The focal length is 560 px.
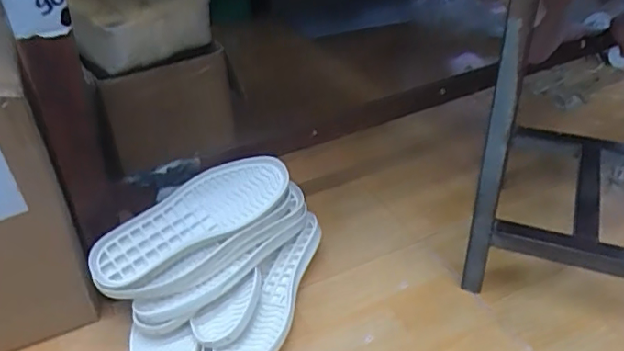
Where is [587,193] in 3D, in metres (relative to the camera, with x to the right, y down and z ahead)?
(0.401, 0.026, 0.816)

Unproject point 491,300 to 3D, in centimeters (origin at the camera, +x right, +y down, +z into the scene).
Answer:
(26.3, 18.4, 82.2)

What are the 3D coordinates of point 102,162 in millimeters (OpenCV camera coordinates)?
(-274, -17, 734)

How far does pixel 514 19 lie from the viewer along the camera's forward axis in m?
0.585

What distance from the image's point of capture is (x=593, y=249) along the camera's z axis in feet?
2.384

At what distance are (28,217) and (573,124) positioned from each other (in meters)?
1.050

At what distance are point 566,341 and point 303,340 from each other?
14.03 inches

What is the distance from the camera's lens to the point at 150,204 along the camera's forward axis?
0.793 m

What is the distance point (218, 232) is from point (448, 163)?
505mm

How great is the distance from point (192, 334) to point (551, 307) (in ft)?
1.666

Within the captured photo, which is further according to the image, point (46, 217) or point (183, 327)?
point (183, 327)

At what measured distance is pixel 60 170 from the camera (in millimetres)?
674

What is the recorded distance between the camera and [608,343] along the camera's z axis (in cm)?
75.8

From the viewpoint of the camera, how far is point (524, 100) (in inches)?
50.58

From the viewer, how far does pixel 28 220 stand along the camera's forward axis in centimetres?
67.8

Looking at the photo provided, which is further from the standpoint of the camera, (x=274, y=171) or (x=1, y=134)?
(x=274, y=171)

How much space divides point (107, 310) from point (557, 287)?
0.660 m

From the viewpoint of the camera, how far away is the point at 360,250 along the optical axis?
3.018ft

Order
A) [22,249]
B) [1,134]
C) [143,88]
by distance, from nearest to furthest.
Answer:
[1,134], [22,249], [143,88]

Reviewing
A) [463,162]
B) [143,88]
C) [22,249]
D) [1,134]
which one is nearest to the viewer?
[1,134]

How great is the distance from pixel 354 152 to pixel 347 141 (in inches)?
1.24

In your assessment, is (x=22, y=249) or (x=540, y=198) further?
(x=540, y=198)

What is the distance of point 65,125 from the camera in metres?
0.650
